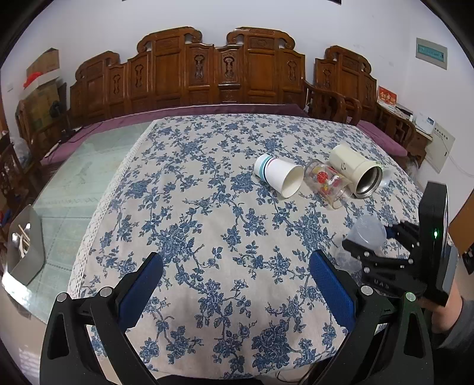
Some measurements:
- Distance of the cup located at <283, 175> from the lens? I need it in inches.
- 12.3 inches
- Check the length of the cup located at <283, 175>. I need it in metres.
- 0.102 metres
